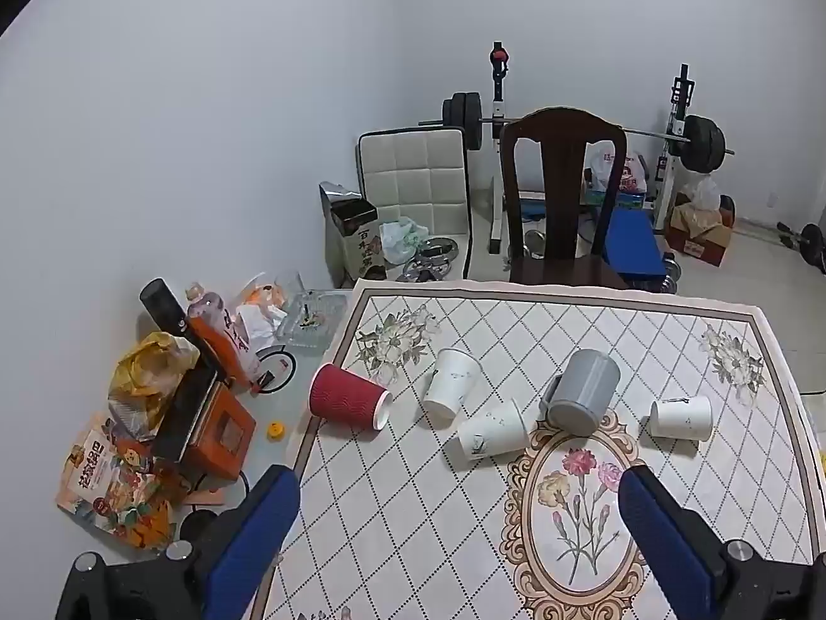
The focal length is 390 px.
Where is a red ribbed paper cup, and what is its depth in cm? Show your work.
Location: (346, 397)
Edge pixels: (341, 422), (359, 376)
Size in the image = sqrt((359 - 341)**2 + (422 - 376)**2) = 49 px
True size ~ 7.3 cm
Distance from the camera = focal length * true size / size in the image = 390 * 7.3 / 49 = 58.1 cm
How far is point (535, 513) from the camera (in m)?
0.478
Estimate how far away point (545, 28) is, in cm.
148.0
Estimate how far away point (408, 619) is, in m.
0.397
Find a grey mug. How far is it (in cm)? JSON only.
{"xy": [578, 397], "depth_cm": 50.3}
